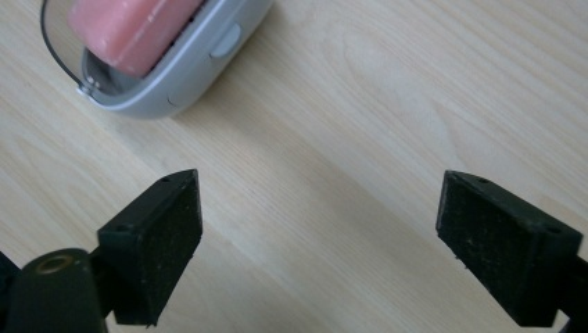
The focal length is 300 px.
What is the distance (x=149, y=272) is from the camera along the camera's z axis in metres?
0.067

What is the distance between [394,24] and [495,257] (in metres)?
0.160

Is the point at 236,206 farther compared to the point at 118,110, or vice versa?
the point at 236,206

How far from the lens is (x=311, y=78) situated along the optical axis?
191mm

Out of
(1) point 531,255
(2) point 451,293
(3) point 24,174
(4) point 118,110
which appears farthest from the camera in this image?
(3) point 24,174

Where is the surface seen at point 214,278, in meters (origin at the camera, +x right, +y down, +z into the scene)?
(-0.050, 0.071, 0.191)

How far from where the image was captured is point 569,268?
0.212ft

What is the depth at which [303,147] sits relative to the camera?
0.190m

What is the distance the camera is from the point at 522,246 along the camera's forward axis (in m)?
0.067

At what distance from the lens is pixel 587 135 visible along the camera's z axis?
0.590ft

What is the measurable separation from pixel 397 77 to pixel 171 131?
0.148 m

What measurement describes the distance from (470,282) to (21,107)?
0.315 m

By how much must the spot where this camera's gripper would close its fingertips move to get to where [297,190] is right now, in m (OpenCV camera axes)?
(-0.006, 0.009, 0.077)

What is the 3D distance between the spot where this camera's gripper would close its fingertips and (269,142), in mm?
86

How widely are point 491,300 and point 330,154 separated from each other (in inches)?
5.14

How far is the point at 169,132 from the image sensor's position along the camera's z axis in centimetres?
19.6

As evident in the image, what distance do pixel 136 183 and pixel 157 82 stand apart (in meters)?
0.084

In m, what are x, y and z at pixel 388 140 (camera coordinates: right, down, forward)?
(0.059, -0.016, 0.187)

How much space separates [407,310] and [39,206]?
249mm

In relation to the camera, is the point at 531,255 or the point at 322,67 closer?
the point at 531,255

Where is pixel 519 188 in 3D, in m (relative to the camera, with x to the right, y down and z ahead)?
(0.137, 0.013, 0.181)

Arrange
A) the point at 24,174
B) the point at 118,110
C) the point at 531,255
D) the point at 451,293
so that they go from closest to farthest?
1. the point at 531,255
2. the point at 118,110
3. the point at 451,293
4. the point at 24,174

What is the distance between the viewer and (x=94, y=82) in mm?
155

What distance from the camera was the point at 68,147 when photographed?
20.2 centimetres

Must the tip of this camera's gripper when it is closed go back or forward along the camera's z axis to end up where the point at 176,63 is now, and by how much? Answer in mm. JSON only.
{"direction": "forward", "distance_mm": 29}

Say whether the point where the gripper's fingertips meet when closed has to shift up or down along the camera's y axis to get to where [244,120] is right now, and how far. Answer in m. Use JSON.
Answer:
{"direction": "up", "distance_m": 0.036}
